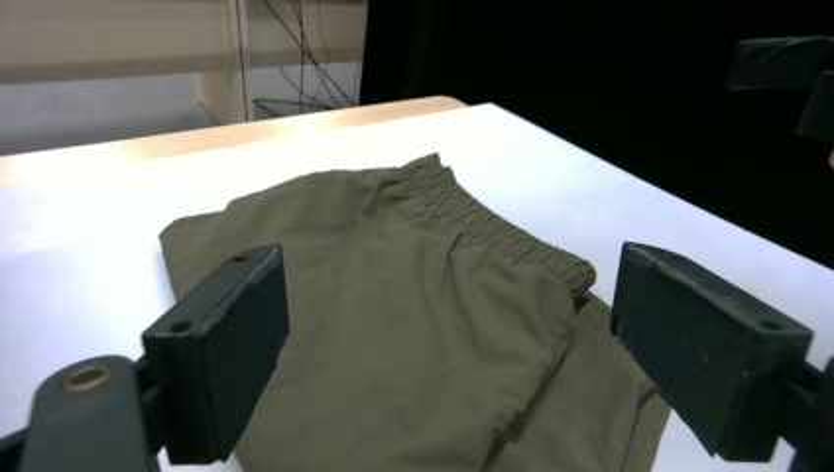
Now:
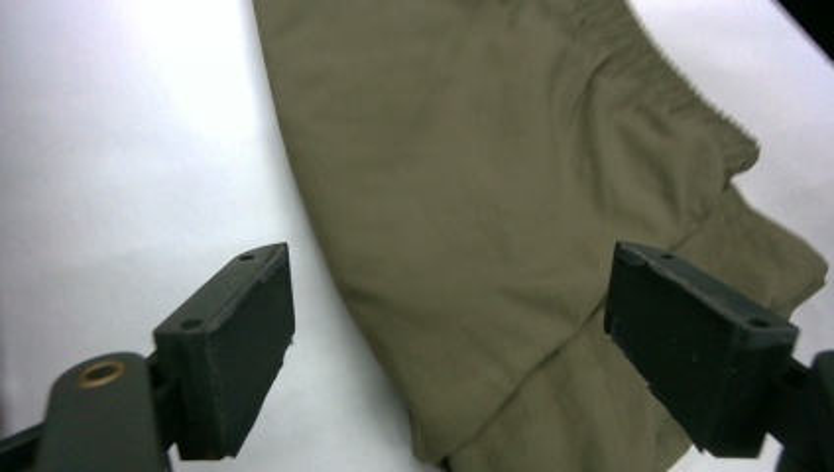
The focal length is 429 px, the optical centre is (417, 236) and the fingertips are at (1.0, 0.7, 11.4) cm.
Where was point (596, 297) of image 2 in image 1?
[490, 437]
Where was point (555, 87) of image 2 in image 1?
[422, 270]
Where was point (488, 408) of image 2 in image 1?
out of view
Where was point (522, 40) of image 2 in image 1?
[389, 242]
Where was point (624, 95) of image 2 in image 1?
[478, 259]
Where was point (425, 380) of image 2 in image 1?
out of view
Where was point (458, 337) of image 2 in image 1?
out of view
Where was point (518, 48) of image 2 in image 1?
[387, 249]
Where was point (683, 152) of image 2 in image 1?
[529, 290]
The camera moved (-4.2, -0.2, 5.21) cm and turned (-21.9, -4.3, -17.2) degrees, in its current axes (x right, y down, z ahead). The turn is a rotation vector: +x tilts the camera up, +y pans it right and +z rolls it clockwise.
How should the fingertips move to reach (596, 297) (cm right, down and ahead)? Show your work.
Match in image 1: (490, 437)
Lens distortion: small
Corrected for the turn = (490, 437) rotated by (21.9, 4.3, 17.2) degrees = (480, 279)
Shift in x = 480 - 596 = -116 px
Pixels from centre = 480 - 417 = 63 px
Depth = (focal length * move right - pixels from centre * move ahead) / shift = (429 * (-4.2) - 63 * 5.21) / (-116) = (-1801.8 - 328.23) / (-116) = -2130.03 / (-116) = 18.4 cm
Right of the camera = (x - centre x) * depth / focal length = (596 - 417) * 18.4 / 429 = 7.7 cm
Down from the camera = (y - centre y) * depth / focal length = (297 - 236) * 18.4 / 429 = 2.6 cm
From the fingertips = (right, down, depth) - fingertips = (7.7, 2.6, 18.4) - (1.0, 0.7, 11.4) = (6.7, 1.9, 7.0) cm
Is that point where the fingertips would close? no
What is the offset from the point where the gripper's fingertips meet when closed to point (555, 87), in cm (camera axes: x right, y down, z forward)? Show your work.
Match in image 1: (422, 270)
Lens distortion: small
Corrected for the turn = (422, 270) rotated by (21.9, 4.3, 17.2) degrees = (470, 109)
Shift in x = 470 - 555 = -85 px
Pixels from centre = 470 - 417 = 53 px
Depth = (focal length * move right - pixels from centre * move ahead) / shift = (429 * (-4.2) - 53 * 5.21) / (-85) = (-1801.8 - 276.13) / (-85) = -2077.93 / (-85) = 24.4 cm
Right of the camera = (x - centre x) * depth / focal length = (555 - 417) * 24.4 / 429 = 7.8 cm
Down from the camera = (y - centre y) * depth / focal length = (87 - 236) * 24.4 / 429 = -8.5 cm
From the fingertips = (right, down, depth) - fingertips = (7.8, -8.5, 24.4) - (1.0, 0.7, 11.4) = (6.8, -9.2, 13.0) cm
Is that point where the fingertips would close? no
